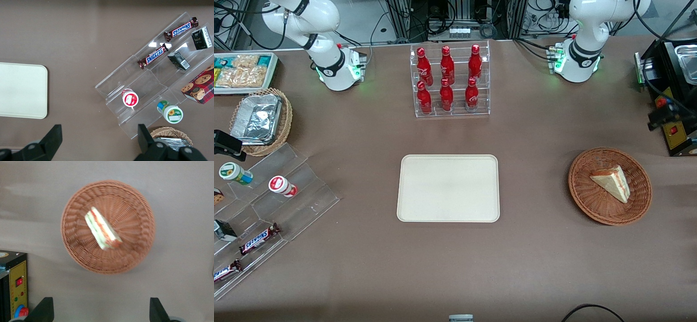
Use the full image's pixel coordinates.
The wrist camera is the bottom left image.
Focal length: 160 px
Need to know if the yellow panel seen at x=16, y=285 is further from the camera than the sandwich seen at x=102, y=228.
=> yes
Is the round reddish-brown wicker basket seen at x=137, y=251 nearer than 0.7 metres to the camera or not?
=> yes
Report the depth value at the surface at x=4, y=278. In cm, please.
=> 48.7 centimetres
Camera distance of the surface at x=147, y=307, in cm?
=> 61.6 centimetres
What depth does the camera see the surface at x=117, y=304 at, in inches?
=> 24.5 inches
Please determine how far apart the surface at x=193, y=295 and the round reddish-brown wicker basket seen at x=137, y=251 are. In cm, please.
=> 28.5 centimetres
